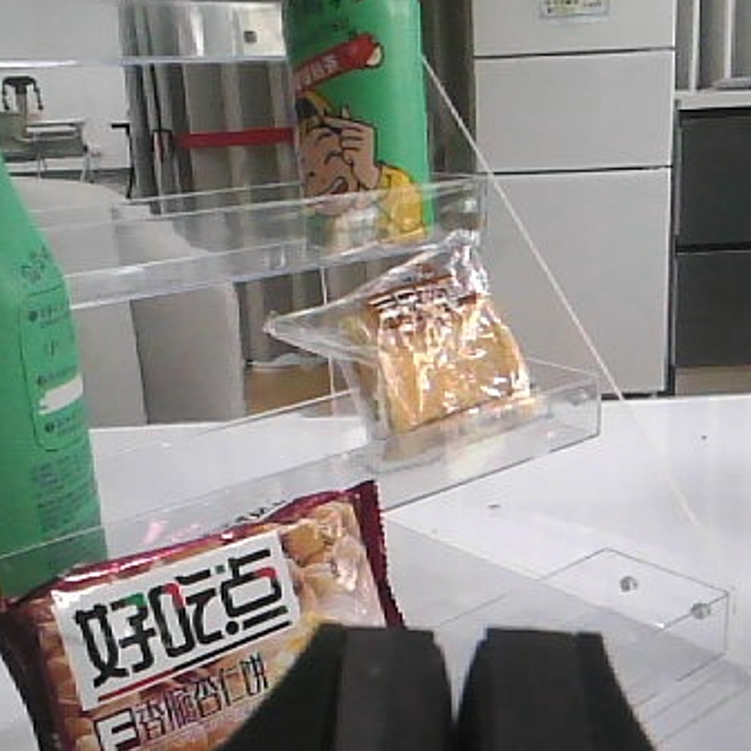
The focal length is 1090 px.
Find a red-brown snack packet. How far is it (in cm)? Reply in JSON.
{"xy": [141, 653], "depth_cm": 34.8}
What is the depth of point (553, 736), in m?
0.091
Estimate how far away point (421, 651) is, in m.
0.108
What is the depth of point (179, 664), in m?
0.355
